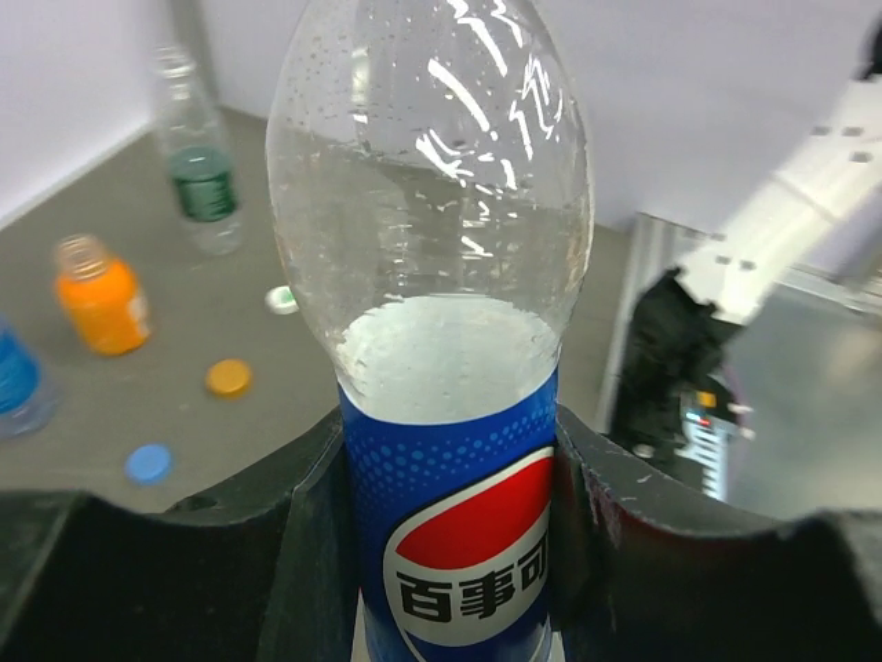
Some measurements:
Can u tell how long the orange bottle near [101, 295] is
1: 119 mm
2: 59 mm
1
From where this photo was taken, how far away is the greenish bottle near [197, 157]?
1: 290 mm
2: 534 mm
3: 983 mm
2
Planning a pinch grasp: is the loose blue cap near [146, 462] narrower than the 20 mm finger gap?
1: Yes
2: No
2
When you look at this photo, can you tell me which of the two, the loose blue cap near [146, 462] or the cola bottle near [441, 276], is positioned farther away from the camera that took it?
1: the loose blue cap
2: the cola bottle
1
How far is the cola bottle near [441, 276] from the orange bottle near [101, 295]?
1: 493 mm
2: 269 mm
1
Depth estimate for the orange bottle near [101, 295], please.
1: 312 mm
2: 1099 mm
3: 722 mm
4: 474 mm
4
